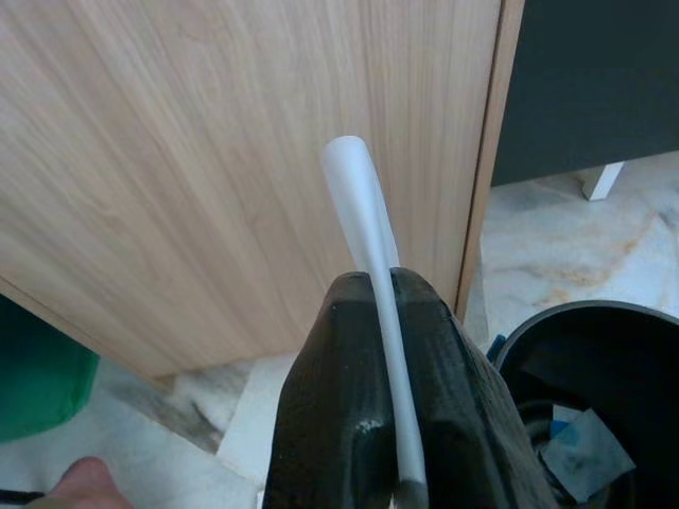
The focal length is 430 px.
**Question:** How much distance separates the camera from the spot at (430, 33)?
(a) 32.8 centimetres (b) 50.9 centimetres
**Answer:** (a)

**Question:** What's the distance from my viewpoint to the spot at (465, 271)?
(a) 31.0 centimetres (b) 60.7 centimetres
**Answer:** (b)

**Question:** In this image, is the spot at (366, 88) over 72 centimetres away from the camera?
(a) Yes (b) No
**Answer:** (b)

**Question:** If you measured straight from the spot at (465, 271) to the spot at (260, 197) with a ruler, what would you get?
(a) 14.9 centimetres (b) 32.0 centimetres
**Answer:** (b)

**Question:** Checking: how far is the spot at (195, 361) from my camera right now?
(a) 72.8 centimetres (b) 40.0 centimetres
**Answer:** (a)

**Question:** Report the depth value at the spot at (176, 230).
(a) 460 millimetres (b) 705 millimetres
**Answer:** (a)

